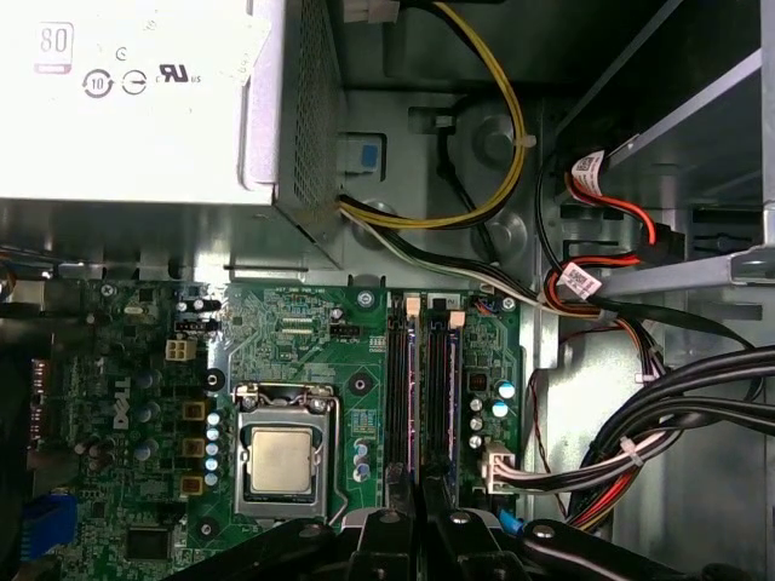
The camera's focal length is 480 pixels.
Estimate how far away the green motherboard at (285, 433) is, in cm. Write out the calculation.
Real span: about 23.9 cm
Edges: (46, 429), (519, 437)
Apparent span = sqrt((519 - 46)^2 + (437 - 429)^2) = 473 px
Distance = focal length * real span / apparent span = 480 * 23.9 / 473 = 24.3 cm
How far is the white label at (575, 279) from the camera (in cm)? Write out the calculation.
Real span: about 1.3 cm
Edges: (564, 272), (594, 291)
Apparent span = sqrt((594 - 564)^2 + (291 - 272)^2) = 36 px
Distance = focal length * real span / apparent span = 480 * 1.3 / 36 = 17.3 cm
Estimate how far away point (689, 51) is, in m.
0.14
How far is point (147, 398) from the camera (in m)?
0.24
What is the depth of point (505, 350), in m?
0.24
